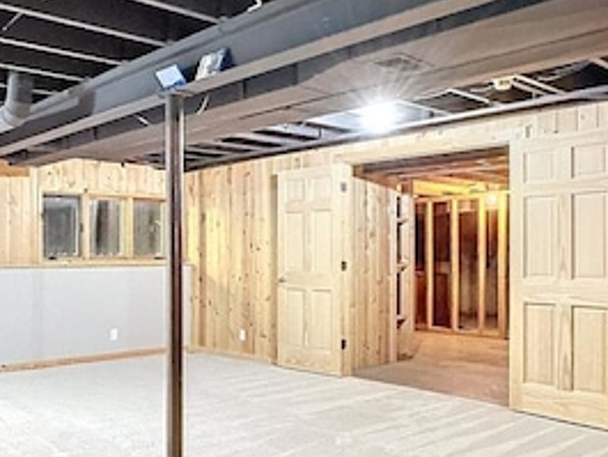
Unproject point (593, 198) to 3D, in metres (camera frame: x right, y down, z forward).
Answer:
(1.92, -0.20, 5.30)

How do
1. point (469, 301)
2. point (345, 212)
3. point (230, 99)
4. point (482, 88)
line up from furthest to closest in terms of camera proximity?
point (469, 301) > point (345, 212) > point (482, 88) > point (230, 99)

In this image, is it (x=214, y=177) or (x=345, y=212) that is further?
(x=214, y=177)

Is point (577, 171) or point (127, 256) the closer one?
point (577, 171)

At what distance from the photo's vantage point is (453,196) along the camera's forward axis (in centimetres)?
1032

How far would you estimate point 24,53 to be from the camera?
3823 millimetres

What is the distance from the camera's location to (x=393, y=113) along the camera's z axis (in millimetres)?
5866

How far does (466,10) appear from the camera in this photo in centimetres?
289

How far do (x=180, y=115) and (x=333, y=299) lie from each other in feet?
11.5

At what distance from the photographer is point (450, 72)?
375 centimetres

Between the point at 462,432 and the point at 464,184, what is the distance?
5.74 meters

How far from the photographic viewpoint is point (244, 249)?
7859 mm

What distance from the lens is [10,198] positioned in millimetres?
6764

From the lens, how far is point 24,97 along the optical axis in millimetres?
4085

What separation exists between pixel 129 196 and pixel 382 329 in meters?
3.28

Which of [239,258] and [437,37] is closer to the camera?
[437,37]

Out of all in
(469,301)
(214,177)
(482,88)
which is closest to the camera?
(482,88)

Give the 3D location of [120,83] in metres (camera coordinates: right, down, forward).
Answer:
(-1.15, -0.90, 4.03)

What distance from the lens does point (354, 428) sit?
473 centimetres

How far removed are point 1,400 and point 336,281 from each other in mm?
3403

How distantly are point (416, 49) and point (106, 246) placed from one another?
5434mm

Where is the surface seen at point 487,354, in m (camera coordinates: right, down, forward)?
(1.99, 1.46, 8.44)

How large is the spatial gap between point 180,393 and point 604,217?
3.28m
